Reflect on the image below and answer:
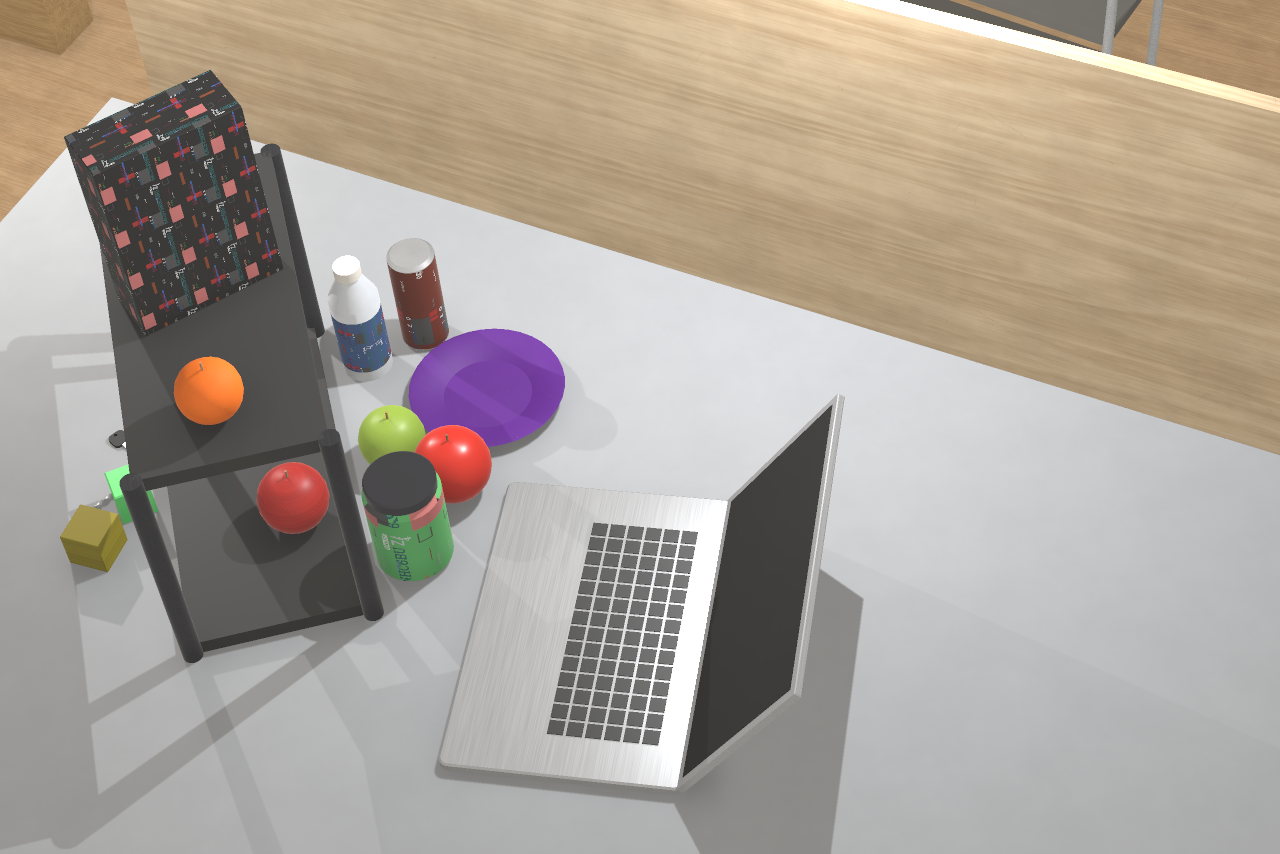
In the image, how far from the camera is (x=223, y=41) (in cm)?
298.2

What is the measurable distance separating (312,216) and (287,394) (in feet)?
1.983

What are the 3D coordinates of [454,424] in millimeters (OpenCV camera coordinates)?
(-203, -3, 2630)

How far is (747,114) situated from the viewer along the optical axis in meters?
2.652

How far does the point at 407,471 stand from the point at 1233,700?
2.789 feet

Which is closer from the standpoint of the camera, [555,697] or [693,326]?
[555,697]

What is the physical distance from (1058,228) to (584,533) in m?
0.601

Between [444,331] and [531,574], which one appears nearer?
[531,574]

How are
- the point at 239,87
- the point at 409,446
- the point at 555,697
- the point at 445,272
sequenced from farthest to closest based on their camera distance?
the point at 239,87 > the point at 445,272 > the point at 409,446 > the point at 555,697

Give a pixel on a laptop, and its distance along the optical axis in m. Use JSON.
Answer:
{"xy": [643, 625], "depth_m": 2.435}

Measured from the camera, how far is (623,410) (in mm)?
2638

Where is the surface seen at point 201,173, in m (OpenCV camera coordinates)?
(-0.414, -0.240, 2.272)

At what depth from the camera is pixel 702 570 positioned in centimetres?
247.5

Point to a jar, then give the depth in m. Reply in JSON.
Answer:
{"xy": [407, 516], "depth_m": 2.422}

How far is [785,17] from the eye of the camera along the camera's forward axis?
2.518 m

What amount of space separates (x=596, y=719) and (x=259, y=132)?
1079 mm

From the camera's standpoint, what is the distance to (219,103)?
2252 mm

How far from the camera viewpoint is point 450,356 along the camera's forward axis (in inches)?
105.94

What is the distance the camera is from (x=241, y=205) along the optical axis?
2327 mm
